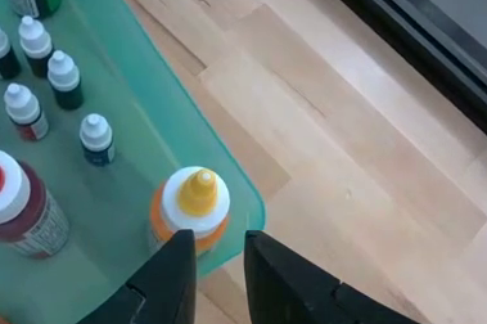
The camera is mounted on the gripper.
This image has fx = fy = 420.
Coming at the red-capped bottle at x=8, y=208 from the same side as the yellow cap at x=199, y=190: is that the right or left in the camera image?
right

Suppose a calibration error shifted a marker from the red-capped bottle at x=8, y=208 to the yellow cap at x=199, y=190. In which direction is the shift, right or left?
right

